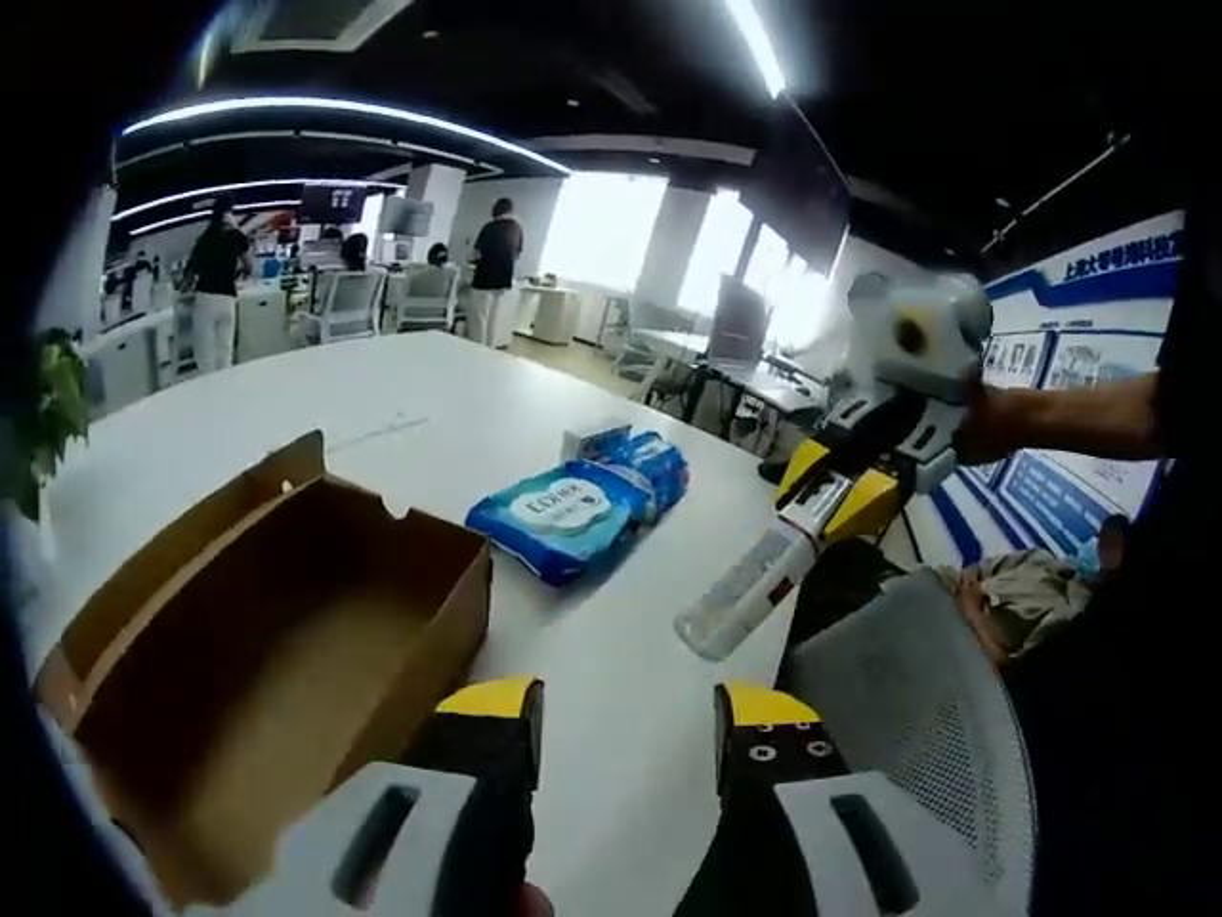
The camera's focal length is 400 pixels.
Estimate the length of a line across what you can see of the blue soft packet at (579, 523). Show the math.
True size ≈ 12.7 cm
Edge pixels: (521, 482), (622, 554)
Size in pixels = √((622 − 521)² + (554 − 482)²) = 124 px
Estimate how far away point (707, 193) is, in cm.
332.4
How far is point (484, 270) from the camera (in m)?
2.71
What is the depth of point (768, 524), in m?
0.55
